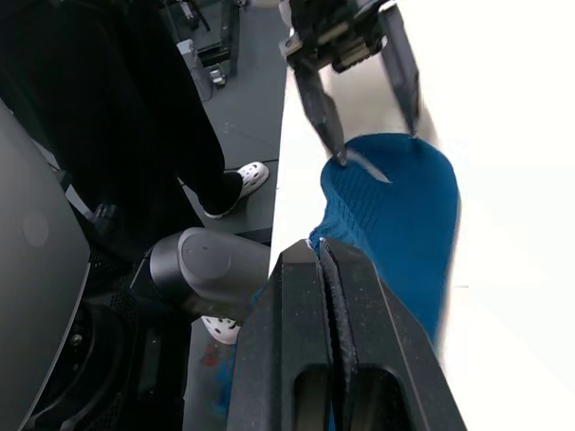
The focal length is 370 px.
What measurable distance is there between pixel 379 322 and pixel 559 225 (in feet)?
0.557

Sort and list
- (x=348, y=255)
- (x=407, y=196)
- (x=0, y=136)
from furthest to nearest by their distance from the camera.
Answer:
(x=407, y=196)
(x=0, y=136)
(x=348, y=255)

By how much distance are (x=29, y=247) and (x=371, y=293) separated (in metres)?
0.174

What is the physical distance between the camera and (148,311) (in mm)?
312

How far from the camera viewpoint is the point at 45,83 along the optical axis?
54.1 cm

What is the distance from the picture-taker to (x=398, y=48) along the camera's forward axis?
0.669 ft

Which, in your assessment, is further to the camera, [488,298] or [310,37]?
[310,37]

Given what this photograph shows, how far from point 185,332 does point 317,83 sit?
0.241m

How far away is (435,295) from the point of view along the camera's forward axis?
181mm

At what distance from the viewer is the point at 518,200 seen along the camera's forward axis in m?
0.196

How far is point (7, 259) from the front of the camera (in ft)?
0.522

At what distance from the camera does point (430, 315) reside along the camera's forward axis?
174mm

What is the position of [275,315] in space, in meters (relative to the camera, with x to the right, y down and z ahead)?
(-0.002, 0.018, 0.065)

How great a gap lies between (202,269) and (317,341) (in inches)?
12.47

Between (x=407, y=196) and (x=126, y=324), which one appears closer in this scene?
(x=407, y=196)

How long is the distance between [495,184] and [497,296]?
0.219 feet

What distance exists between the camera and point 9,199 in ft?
0.542

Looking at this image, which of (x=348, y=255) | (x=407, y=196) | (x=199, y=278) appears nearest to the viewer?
(x=348, y=255)

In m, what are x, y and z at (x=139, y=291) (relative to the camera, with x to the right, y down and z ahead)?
(-0.138, 0.071, 0.343)

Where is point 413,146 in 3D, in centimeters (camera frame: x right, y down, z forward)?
(7.6, -4.1, 22.4)

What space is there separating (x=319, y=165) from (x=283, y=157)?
0.100ft

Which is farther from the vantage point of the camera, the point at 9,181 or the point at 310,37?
the point at 310,37

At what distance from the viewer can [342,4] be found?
208 mm
